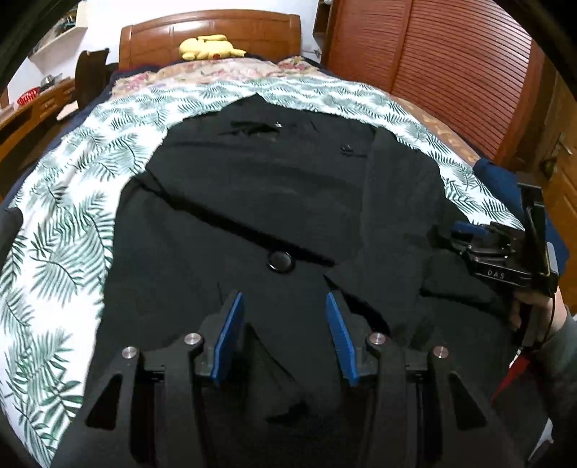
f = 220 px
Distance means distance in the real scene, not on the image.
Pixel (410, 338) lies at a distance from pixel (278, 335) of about 10 centimetres.
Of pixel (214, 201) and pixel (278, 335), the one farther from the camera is pixel (214, 201).
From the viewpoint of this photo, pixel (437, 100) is 66 centimetres away.
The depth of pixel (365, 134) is 40 centimetres.
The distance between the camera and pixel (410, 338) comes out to 14 centimetres.
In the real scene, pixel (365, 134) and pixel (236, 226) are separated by 36 centimetres, point to point.
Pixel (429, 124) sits 55 centimetres from the camera.
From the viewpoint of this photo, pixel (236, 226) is 20 centimetres away.
